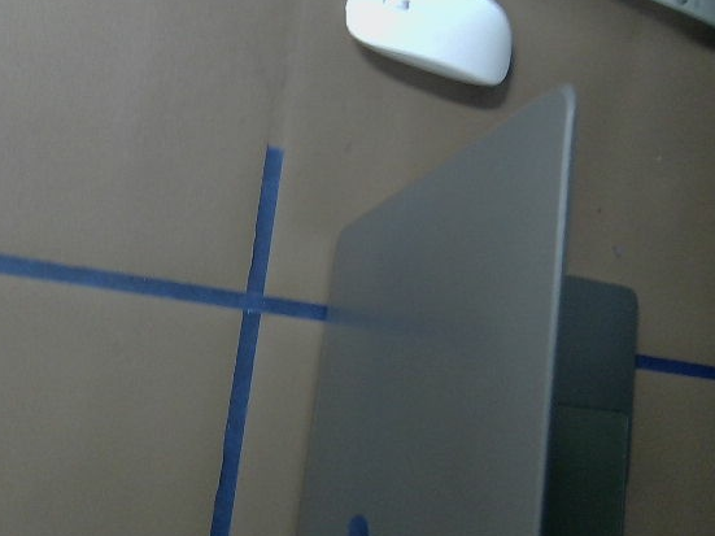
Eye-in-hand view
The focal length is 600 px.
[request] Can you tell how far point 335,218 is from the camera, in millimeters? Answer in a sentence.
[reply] Point 335,218 lies at roughly 357 millimeters from the camera.
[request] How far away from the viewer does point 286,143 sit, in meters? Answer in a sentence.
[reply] The estimated depth of point 286,143 from the camera is 0.354 meters.
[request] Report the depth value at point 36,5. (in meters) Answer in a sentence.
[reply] Seen from the camera, point 36,5 lies at a depth of 0.323 meters.
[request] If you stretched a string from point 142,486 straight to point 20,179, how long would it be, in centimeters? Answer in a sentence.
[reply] The estimated distance from point 20,179 to point 142,486 is 16.8 centimeters.
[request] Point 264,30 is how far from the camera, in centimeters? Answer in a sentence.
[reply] The distance from the camera to point 264,30 is 36.0 centimeters.
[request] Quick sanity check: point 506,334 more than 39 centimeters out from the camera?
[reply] No.
